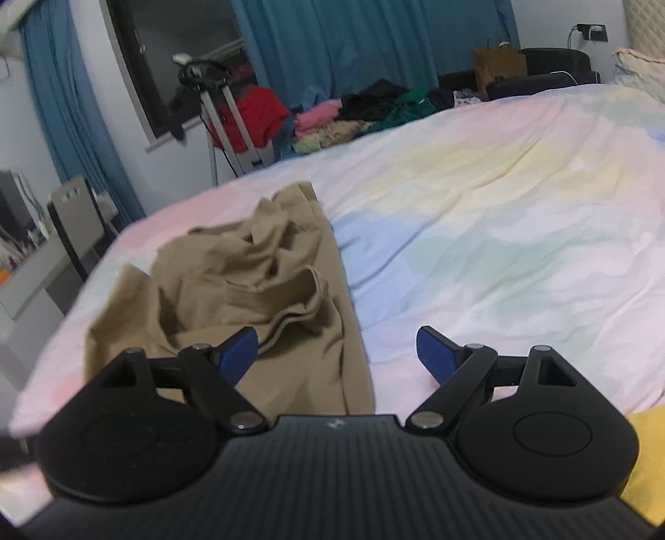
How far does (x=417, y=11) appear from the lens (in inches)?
48.49

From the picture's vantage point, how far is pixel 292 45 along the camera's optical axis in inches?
51.64

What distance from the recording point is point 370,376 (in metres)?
0.207

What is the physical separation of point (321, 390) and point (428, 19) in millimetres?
1853

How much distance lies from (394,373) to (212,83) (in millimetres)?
1245

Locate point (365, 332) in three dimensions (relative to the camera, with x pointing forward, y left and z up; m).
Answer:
(0.248, -0.023, -0.061)

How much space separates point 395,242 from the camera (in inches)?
13.20

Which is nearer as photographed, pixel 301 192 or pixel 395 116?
pixel 301 192

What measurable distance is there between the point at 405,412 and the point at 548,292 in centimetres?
15.1

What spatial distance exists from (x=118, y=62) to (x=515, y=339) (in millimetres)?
2229

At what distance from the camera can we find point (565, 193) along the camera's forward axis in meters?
0.299

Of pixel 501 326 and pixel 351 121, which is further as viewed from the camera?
pixel 351 121

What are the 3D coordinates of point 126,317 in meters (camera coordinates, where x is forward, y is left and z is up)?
(0.257, 0.216, -0.061)

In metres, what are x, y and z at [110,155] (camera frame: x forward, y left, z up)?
(1.478, 1.434, 0.652)

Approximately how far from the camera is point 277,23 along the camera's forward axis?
1.227 metres

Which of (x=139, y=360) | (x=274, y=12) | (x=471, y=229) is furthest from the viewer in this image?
(x=274, y=12)

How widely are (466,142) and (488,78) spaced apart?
3.913 ft

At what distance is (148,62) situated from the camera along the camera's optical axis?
4.522 ft

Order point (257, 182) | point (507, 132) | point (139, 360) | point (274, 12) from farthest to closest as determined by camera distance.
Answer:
point (274, 12) → point (257, 182) → point (507, 132) → point (139, 360)

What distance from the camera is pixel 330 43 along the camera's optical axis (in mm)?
1351

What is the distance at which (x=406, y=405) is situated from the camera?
183 millimetres

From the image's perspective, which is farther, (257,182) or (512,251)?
(257,182)

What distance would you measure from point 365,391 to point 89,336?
0.927 ft
